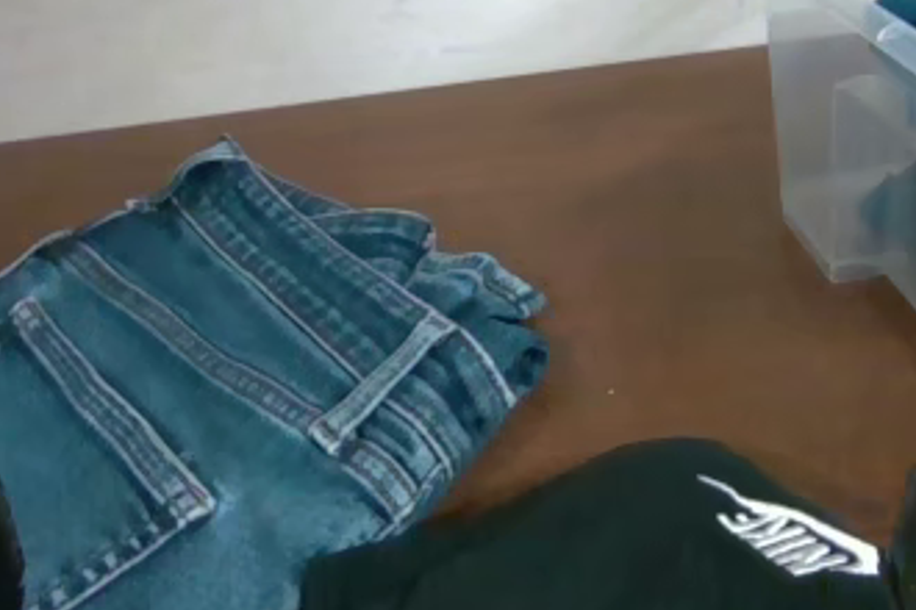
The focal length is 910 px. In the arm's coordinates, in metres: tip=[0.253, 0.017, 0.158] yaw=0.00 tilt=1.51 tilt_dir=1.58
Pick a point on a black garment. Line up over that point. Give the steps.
Black garment: at (628, 558)
Spot straight below the gripper: below the image
Offset right in the image: about 0.026 m
Offset up in the image: about 0.089 m
Image right, in the arm's axes = (cos(yaw), sin(yaw)) = (cos(0.00), sin(0.00)) = (1.000, 0.000)
Image up, in the arm's axes = (-sin(yaw), cos(yaw)) = (0.000, 1.000)
Move = offset right * image right + offset up * image up = 0.026 * (1.000, 0.000) + 0.089 * (0.000, 1.000) = (0.026, 0.089) m
Goal = tip + move = (0.253, 0.017) + (0.026, 0.089) = (0.279, 0.106) m
Distance to move = sqrt(0.026^2 + 0.089^2) = 0.093 m
Already lined up (within 0.02 m)? 0.093 >= 0.02, so no
